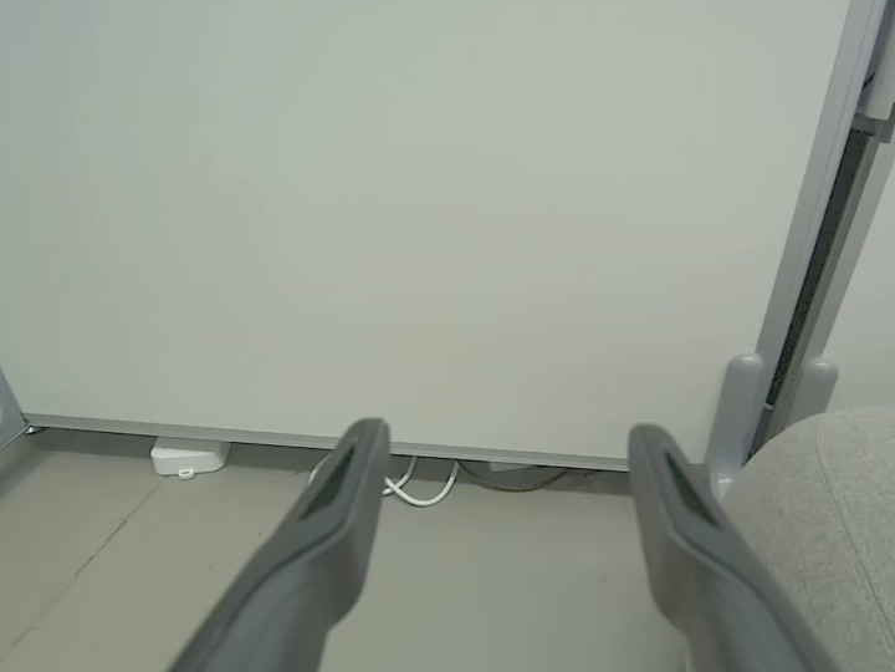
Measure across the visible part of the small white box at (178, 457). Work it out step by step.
Real size ≈ 9.8 cm
Edges: (152, 456), (225, 461)
Size in the image = √((225 - 152)² + (461 - 456)²) = 73 px
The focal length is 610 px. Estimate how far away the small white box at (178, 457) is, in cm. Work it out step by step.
Distance from the camera = focal length × real size / size in the image = 610 × 9.8 / 73 = 81.9 cm
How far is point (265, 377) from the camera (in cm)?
75.2
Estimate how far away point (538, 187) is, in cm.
59.3
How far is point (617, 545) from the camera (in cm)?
76.1
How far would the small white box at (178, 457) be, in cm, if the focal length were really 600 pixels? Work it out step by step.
Distance from the camera = focal length × real size / size in the image = 600 × 9.8 / 73 = 80.5 cm
